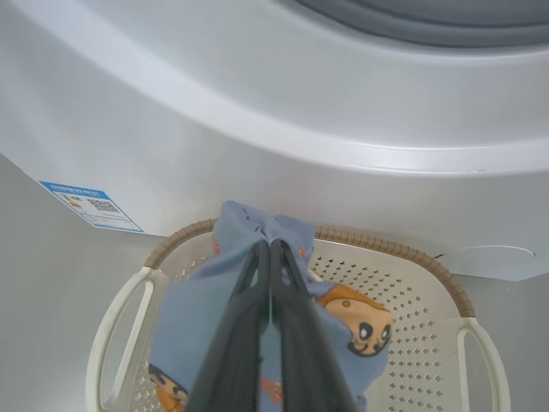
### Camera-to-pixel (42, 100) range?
0.162 m

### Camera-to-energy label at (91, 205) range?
0.291 m

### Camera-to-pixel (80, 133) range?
0.186 m

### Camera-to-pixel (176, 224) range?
0.312 m

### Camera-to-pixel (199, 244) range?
0.260 m

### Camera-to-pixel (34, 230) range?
0.383 m

